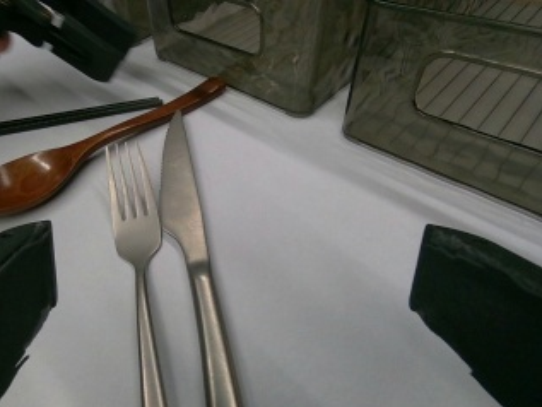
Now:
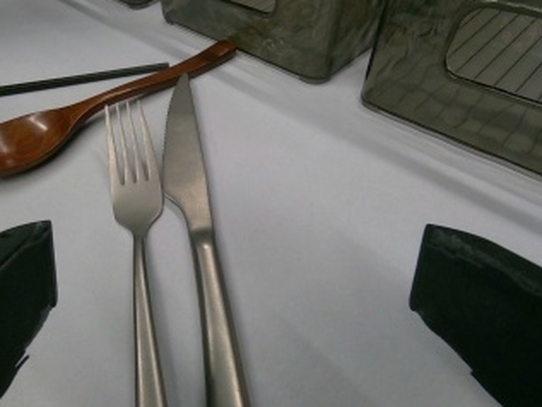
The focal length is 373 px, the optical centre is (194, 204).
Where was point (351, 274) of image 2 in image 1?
[337, 300]
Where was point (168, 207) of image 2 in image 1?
[167, 241]
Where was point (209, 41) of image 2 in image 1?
[200, 78]
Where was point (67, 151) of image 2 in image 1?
[70, 188]
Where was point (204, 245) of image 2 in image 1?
[201, 277]
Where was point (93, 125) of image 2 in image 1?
[93, 163]
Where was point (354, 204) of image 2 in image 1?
[339, 233]
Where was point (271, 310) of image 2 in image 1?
[264, 337]
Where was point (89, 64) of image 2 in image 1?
[87, 101]
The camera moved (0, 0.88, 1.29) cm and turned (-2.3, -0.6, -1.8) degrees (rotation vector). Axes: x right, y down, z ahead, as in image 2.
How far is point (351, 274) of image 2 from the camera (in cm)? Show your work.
In image 1: (337, 300)
Lens distortion: small
Without the rotation = (337, 300) rotated by (2.3, 0.6, 1.8) degrees = (337, 289)
Disparity in y = 289 - 274 = 15 px
Pixels from centre = 289 - 204 = 85 px
Depth = (focal length * move down - pixels from centre * move ahead) / disparity = (373 * 0.88 - 85 * 1.29) / 15 = (328.24 - 109.65) / 15 = 218.59 / 15 = 14.6 cm
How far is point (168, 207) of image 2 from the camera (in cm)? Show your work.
In image 1: (167, 241)
Lens distortion: small
Without the rotation = (167, 241) rotated by (2.3, 0.6, 1.8) degrees = (170, 225)
Disparity in y = 225 - 207 = 18 px
Pixels from centre = 225 - 204 = 21 px
Depth = (focal length * move down - pixels from centre * move ahead) / disparity = (373 * 0.88 - 21 * 1.29) / 18 = (328.24 - 27.09) / 18 = 301.15 / 18 = 16.7 cm
